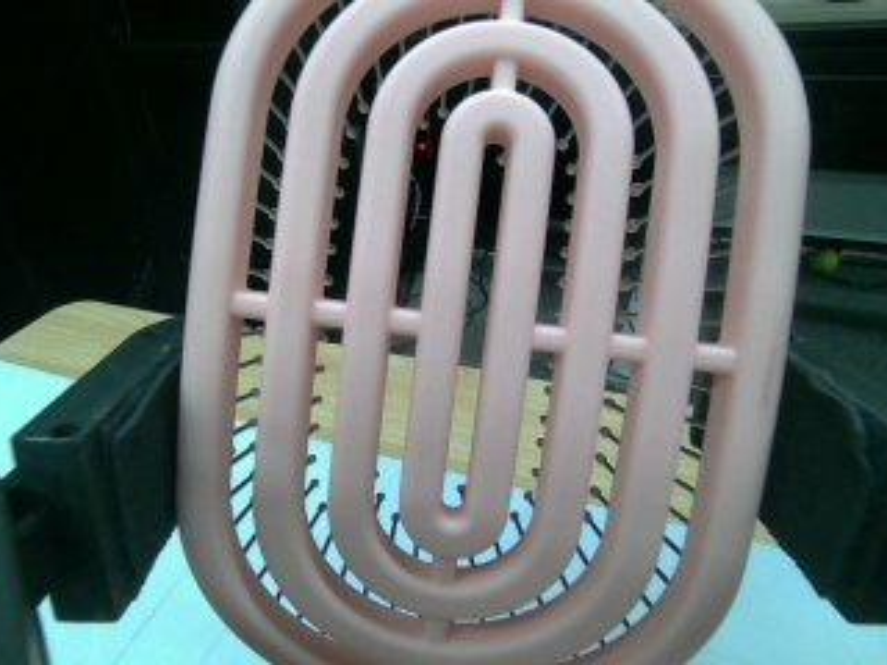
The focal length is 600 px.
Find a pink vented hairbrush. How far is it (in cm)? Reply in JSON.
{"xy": [394, 103], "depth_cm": 7.2}
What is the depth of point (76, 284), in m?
1.24
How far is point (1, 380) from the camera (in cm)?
35.3
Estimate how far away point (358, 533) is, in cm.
7.7
